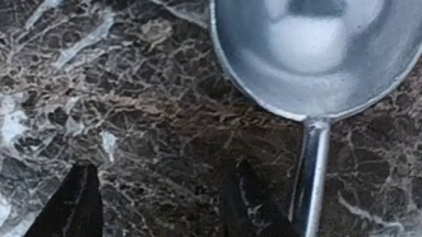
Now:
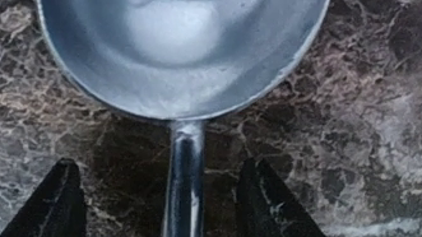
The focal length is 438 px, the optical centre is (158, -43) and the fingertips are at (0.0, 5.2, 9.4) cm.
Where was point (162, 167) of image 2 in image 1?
[281, 169]
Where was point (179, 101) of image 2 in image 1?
[309, 104]
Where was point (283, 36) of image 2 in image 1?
[396, 52]
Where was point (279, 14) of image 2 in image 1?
[392, 34]
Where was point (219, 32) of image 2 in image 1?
[342, 47]
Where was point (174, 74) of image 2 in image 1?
[302, 81]
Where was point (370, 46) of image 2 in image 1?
out of view
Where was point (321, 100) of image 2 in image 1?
[416, 114]
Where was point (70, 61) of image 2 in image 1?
[230, 62]
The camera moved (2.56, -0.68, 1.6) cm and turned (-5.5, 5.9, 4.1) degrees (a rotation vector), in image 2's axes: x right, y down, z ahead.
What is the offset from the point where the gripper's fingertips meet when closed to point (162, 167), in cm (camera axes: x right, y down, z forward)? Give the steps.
In image 1: (281, 169)
Lens distortion: too large to triangulate
Estimated depth ~ 10.4 cm
Right of the camera ~ 0.1 cm
Down from the camera ~ 5.4 cm
Offset = (right, down, depth) - fingertips = (0.1, 5.4, 10.4) - (0.0, 5.2, 9.4) = (0.1, 0.2, 1.0) cm
Would the fingertips close on that exact spot? maybe
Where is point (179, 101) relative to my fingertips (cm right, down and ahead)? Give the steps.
In image 1: (309, 104)
Lens distortion: too large to triangulate
Estimated depth ~ 9.8 cm
Right of the camera = (x - centre x) * depth / focal length = (179 - 158) * 9.8 / 438 = 0.5 cm
Down from the camera = (y - centre y) * depth / focal length = (101 - (-43)) * 9.8 / 438 = 3.2 cm
Offset = (right, down, depth) - fingertips = (0.5, 3.2, 9.8) - (0.0, 5.2, 9.4) = (0.5, -2.0, 0.4) cm
Would the fingertips close on that exact spot? maybe
